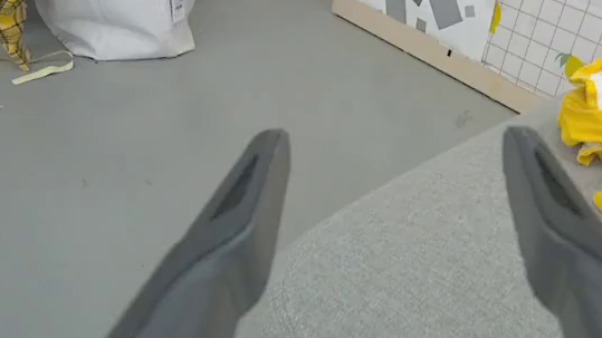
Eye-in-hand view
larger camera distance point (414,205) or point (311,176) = point (311,176)
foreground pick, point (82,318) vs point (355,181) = point (82,318)
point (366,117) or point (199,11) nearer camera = point (366,117)
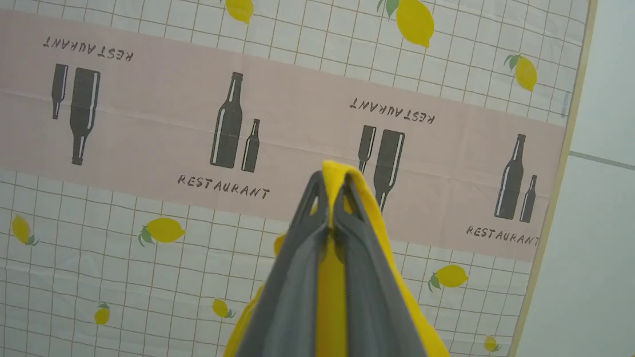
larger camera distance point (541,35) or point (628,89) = point (628,89)
